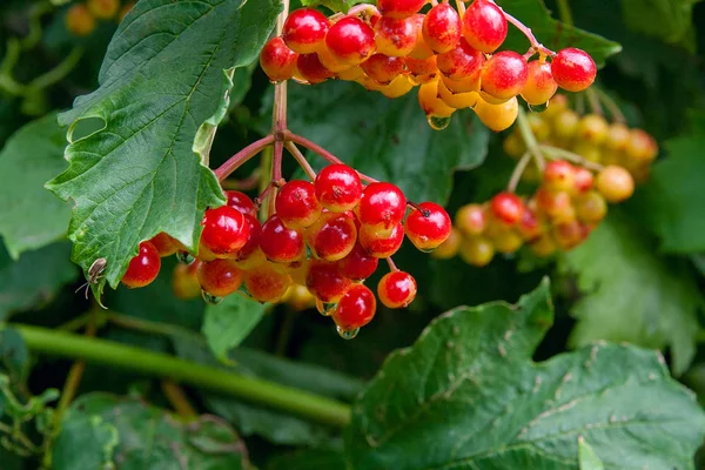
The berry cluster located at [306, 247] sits ten inches from the camera.
